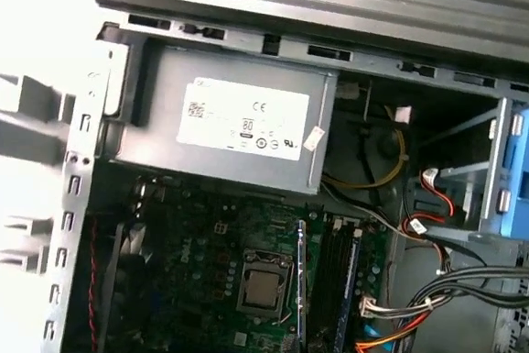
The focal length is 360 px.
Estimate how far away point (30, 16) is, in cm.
38.3
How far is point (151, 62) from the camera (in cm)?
22.8
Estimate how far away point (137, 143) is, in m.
0.229
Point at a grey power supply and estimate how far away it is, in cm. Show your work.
Position in the image: (230, 116)
Edges: (143, 101), (326, 133)
Size in the image = √((326 - 143)² + (133 - 101)²) = 186 px
Real size ≈ 11.8 cm
Depth = focal length · real size / size in the image = 360 · 11.8 / 186 = 22.8 cm
